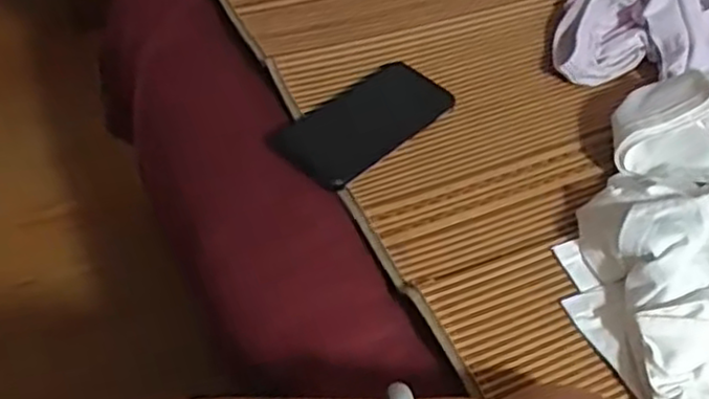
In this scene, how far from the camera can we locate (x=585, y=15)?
74.1 centimetres

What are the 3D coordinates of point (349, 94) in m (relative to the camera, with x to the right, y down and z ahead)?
(-0.004, -0.098, 0.704)

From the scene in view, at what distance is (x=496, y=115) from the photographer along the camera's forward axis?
68.2 centimetres

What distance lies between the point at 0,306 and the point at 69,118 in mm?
350

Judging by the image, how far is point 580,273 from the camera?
557 millimetres

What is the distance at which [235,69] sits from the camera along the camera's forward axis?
2.457ft

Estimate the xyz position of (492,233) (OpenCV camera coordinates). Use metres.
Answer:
(0.112, 0.027, 0.587)

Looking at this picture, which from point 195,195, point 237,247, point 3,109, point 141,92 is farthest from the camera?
point 3,109

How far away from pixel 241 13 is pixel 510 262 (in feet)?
1.315

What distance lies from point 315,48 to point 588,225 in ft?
1.074

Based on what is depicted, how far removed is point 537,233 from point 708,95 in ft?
0.586

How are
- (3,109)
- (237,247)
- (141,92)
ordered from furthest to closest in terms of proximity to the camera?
1. (3,109)
2. (141,92)
3. (237,247)

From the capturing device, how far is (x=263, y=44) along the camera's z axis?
0.736m

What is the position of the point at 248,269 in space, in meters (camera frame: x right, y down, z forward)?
(-0.085, 0.057, 0.600)

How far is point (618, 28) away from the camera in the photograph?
74.1cm

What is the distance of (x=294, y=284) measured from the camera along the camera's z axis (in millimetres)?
581

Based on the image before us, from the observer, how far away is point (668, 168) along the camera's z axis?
0.593 meters

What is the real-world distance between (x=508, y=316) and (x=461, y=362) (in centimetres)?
5.6

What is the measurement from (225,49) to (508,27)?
0.292 metres

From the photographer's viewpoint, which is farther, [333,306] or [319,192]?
[319,192]

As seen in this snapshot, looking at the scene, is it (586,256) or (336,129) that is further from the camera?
(336,129)

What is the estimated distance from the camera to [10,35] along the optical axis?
1625mm
